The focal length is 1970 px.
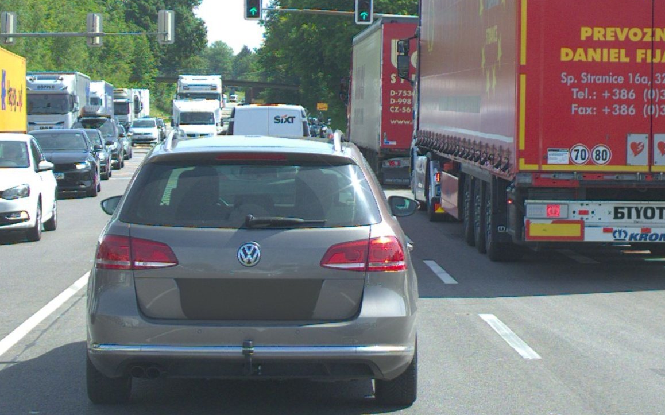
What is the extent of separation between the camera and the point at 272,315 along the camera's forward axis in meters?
9.41

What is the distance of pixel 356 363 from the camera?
9375 mm

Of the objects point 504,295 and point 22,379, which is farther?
point 504,295

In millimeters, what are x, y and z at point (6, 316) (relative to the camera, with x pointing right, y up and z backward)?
(-2606, -865, -15698)

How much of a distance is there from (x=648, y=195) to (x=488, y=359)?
31.3 ft

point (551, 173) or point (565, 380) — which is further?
point (551, 173)

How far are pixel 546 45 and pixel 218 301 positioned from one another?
11.8 m

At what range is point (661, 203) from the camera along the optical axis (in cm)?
2209

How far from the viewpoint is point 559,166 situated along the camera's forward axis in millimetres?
18426

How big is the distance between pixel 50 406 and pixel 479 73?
1429 centimetres

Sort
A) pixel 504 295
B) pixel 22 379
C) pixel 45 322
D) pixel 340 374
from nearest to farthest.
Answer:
1. pixel 340 374
2. pixel 22 379
3. pixel 45 322
4. pixel 504 295

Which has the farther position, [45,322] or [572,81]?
[572,81]

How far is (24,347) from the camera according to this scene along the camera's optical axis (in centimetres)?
1341

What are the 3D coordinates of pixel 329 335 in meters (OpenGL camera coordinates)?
(-0.01, -0.60, -9.37)

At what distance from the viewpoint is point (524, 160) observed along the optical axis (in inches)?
764

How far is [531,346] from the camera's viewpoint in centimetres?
1365

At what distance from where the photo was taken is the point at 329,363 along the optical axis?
30.7 feet

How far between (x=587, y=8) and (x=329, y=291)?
31.0ft

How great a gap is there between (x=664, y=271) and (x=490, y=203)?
3.94 meters

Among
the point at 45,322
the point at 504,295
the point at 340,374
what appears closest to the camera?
the point at 340,374

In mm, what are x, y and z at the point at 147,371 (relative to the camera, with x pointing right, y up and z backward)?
(-879, -773, -9369)

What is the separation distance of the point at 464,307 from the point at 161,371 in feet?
24.0

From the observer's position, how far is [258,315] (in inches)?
371
